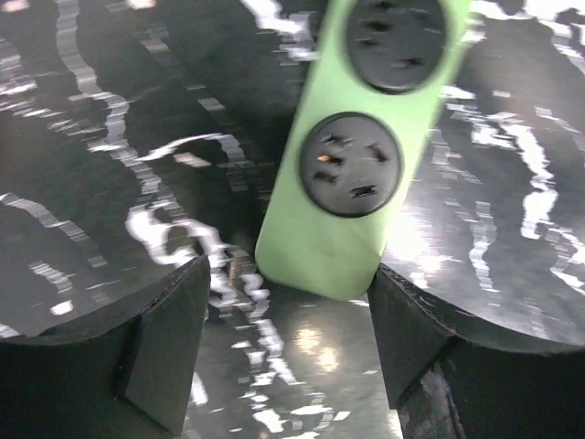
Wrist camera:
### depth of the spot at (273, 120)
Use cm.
14.9 centimetres.

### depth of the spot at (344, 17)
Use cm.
11.2 centimetres.

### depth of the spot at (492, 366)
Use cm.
6.0 centimetres.

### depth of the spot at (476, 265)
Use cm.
16.3 centimetres.

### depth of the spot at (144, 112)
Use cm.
14.7 centimetres.

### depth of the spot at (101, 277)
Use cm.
15.9 centimetres.

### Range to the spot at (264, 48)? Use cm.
14.4 centimetres.

